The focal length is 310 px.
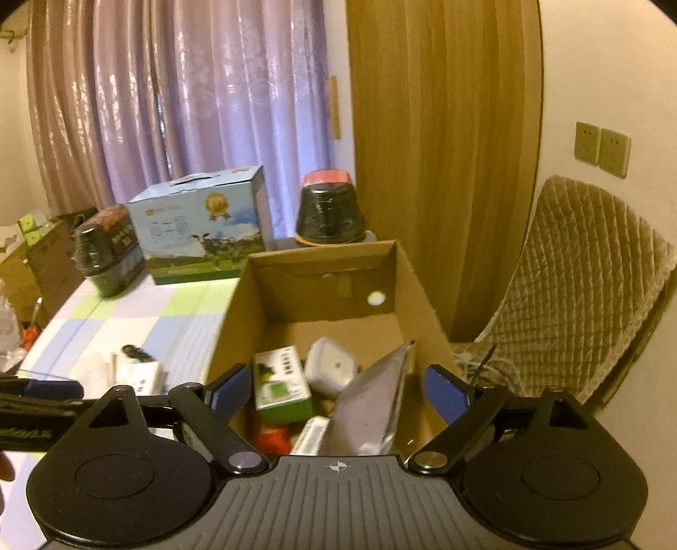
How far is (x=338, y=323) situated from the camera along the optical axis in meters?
0.494

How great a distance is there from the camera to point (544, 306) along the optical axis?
2.092 feet

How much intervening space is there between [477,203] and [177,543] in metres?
0.851

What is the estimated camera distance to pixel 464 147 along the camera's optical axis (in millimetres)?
657

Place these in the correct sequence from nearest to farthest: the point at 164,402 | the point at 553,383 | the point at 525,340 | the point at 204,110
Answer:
the point at 164,402 < the point at 553,383 < the point at 525,340 < the point at 204,110

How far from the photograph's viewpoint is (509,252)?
2.733ft

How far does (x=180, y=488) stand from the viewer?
45 millimetres

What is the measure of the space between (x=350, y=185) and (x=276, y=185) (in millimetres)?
1023

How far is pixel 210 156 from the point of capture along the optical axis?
4.460 ft

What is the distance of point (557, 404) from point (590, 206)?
0.634m

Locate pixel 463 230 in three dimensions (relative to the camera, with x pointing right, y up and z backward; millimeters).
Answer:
(334, 166, -784)

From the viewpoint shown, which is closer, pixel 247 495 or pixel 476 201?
pixel 247 495

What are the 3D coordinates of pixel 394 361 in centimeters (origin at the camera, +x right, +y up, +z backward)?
(5.9, -7.2, -32.3)

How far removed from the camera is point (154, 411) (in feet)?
0.254

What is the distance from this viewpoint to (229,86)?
1172 millimetres

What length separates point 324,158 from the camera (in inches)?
54.34

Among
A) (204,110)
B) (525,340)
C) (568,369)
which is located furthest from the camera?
(204,110)

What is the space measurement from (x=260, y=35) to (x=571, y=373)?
1.652 meters

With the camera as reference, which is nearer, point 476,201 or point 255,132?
point 476,201

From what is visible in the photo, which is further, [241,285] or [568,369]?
[568,369]

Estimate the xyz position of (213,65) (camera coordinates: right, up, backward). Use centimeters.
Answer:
(-57.9, 106.0, -111.4)

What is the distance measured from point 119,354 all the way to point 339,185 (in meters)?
0.486

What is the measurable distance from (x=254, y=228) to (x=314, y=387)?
34.0cm
